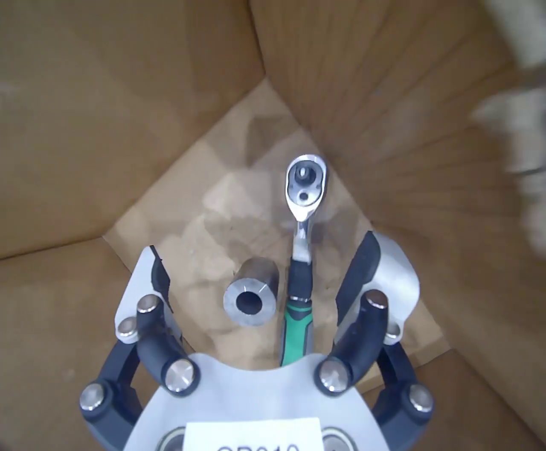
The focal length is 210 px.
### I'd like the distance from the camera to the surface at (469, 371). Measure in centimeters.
roughly 15.7 centimeters

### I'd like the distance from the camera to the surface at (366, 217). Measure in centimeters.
roughly 16.5 centimeters

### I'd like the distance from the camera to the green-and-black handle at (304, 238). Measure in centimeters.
roughly 15.9 centimeters

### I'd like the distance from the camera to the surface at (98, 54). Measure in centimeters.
roughly 7.2 centimeters

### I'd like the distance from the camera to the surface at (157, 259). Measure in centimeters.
roughly 10.4 centimeters

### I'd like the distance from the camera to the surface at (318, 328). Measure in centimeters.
roughly 19.2 centimeters

